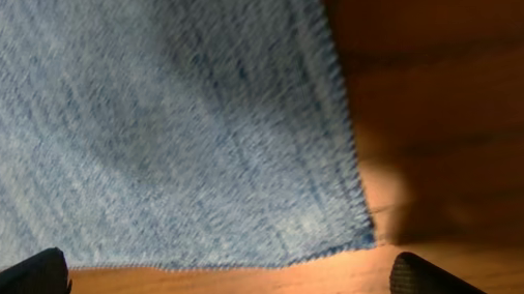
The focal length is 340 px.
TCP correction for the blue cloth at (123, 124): Left 3.4 cm, up 3.3 cm.
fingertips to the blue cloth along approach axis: 3.4 cm.
